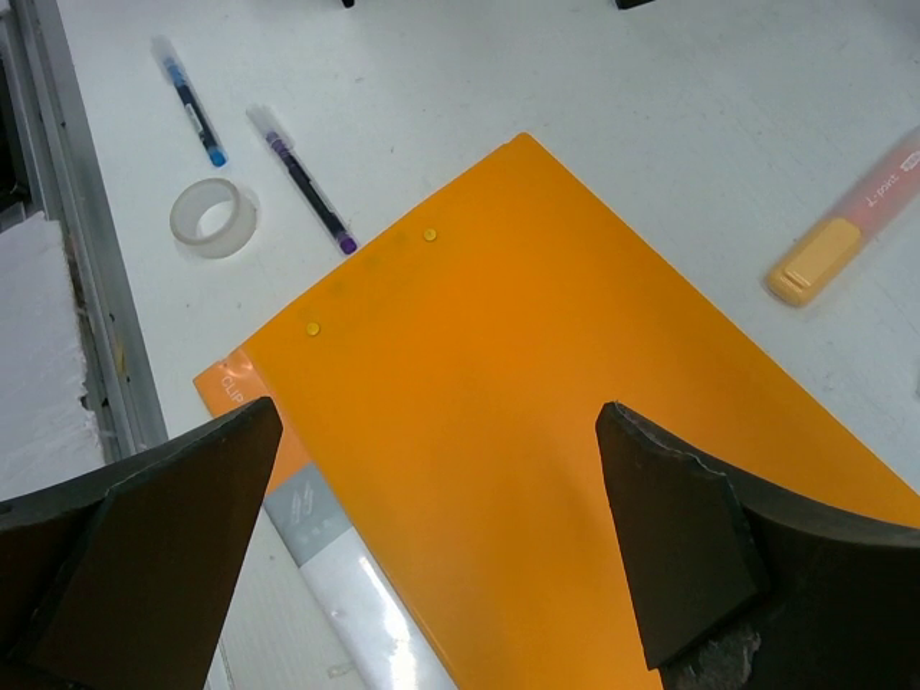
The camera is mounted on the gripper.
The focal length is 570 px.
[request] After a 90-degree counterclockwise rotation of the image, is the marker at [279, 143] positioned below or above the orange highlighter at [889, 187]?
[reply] below
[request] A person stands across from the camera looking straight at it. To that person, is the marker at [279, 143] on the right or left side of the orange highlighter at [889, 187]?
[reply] right
